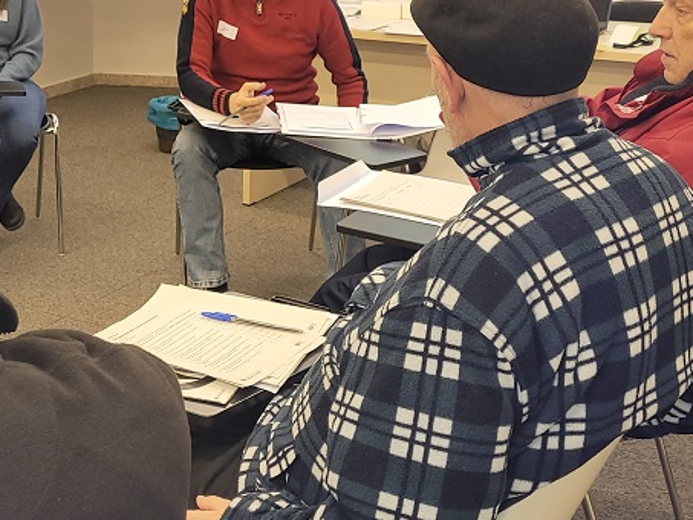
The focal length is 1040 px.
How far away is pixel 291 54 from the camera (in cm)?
329

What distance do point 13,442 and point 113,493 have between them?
87 millimetres

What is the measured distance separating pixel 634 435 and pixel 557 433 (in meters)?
0.57

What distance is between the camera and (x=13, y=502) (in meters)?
0.70

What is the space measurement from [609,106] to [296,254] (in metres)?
1.66

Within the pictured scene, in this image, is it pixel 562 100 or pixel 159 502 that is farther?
pixel 562 100

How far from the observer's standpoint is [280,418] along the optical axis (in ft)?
4.28

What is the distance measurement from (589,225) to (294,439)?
1.36 feet

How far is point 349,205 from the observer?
82.4 inches

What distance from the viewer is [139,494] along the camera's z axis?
0.79 m

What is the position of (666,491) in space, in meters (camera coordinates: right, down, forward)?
(0.72, 0.53, 2.45)

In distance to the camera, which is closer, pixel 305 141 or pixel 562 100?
pixel 562 100

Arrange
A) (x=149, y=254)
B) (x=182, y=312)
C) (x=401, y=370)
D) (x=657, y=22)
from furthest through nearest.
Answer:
(x=149, y=254) > (x=657, y=22) > (x=182, y=312) > (x=401, y=370)

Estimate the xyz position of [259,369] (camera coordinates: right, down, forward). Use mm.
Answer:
(-114, 142, 1358)

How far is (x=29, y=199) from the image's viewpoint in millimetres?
4209

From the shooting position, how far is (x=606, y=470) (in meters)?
2.54

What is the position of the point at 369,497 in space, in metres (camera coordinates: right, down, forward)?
(0.02, 0.23, 1.03)

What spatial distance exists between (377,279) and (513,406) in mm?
566

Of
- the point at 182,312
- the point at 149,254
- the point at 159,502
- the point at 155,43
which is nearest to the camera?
the point at 159,502

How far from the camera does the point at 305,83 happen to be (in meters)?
3.37

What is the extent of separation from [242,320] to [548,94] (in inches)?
22.8

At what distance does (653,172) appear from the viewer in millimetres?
1187

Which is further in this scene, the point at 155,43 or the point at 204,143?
the point at 155,43
